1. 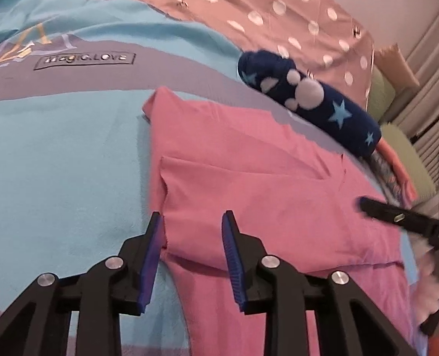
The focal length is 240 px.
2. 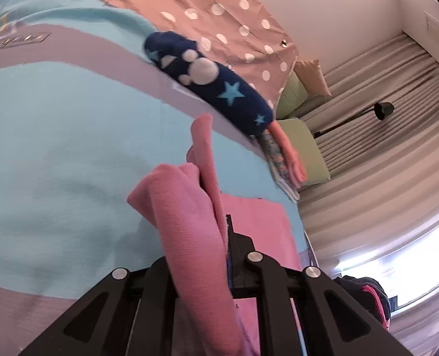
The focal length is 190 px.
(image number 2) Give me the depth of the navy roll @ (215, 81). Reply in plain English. It's 36.1 centimeters away.
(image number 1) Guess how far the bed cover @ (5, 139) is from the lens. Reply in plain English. Somewhere near 17.5 centimeters.
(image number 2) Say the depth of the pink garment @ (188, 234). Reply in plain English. Around 6.5 centimeters.
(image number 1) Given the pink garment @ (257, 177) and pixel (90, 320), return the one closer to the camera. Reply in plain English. Pixel (90, 320) is in front.
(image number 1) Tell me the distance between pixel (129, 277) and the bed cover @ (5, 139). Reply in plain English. ~24.0 centimeters
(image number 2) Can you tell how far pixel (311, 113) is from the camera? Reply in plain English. The camera is 142.7 centimeters from pixel (311, 113).
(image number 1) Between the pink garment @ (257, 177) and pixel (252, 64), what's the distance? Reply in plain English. I get 29.6 centimeters.
